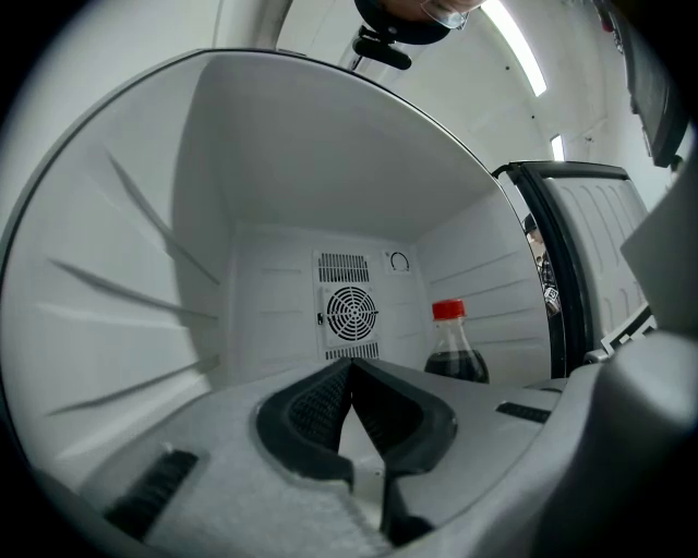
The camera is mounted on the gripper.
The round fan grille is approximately 8.3 cm in width.
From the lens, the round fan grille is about 23.8 cm away.
